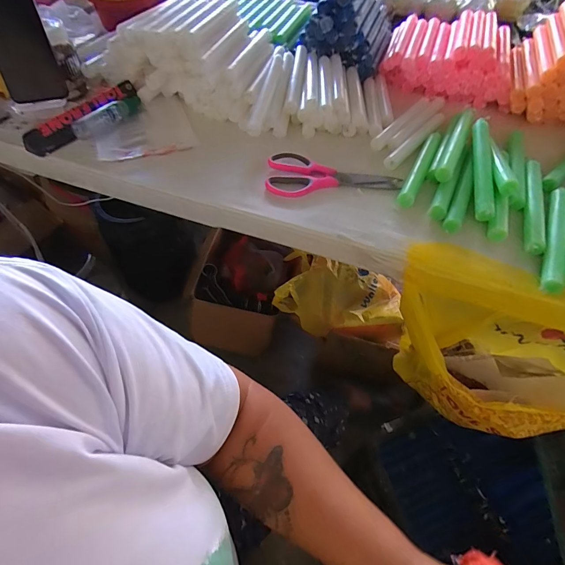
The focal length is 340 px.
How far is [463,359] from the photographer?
0.578 metres

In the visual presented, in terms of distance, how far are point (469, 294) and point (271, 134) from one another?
0.402 meters

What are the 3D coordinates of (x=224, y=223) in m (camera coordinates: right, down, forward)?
(-0.083, -0.085, 0.496)

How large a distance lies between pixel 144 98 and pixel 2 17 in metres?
0.217

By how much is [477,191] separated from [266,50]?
0.486m

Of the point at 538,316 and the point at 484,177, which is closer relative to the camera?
the point at 538,316

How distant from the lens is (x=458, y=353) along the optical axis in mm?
585

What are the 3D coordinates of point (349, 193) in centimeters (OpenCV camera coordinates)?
(9.9, -13.1, 50.6)

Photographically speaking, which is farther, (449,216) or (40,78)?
(40,78)

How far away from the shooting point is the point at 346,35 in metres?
0.676

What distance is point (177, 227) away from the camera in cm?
103.1

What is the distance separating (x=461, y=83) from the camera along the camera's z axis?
675mm

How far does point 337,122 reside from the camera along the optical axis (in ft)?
1.923

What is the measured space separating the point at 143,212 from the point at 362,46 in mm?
660

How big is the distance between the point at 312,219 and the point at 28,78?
0.591m

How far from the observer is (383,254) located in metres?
0.442

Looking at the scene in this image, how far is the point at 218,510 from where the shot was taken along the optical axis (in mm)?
249

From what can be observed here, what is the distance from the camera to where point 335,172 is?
1.693 ft

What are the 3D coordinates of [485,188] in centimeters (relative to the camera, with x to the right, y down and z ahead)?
(28.9, -13.4, 48.8)

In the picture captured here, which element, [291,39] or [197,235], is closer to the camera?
[291,39]

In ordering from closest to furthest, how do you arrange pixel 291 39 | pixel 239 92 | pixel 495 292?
pixel 495 292 < pixel 239 92 < pixel 291 39

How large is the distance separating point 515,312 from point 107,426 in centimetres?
46.2

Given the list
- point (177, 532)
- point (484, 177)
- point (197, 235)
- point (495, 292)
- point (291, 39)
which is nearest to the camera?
point (177, 532)
